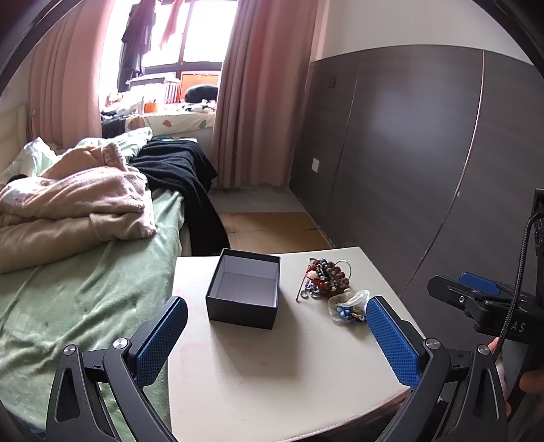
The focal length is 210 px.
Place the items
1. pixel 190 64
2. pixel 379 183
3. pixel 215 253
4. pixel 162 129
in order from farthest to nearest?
pixel 190 64 > pixel 162 129 > pixel 215 253 > pixel 379 183

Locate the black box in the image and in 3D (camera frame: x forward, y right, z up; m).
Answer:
[243, 308], at (0.271, -0.038, -0.118)

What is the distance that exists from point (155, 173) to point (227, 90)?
97.3cm

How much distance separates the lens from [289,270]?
414 millimetres

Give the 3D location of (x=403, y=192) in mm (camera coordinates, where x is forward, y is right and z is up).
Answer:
(708, 506, 119)

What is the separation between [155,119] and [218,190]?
2.566 ft

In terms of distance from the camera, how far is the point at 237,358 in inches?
9.65

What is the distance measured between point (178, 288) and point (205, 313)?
0.235 ft

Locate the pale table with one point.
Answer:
[274,369]

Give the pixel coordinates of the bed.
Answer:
(83, 306)

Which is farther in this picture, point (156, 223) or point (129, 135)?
point (129, 135)

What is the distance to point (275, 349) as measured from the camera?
26.5 centimetres

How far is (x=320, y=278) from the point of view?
0.354 m

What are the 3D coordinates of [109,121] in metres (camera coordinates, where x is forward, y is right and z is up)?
(1.213, -1.311, 0.836)

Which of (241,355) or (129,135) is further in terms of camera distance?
(129,135)

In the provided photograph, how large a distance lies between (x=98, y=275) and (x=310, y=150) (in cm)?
144.9

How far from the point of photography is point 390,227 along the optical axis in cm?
78.6

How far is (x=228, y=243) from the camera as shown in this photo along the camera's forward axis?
3.523ft

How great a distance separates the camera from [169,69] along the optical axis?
1.742m

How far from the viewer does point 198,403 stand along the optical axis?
0.576ft
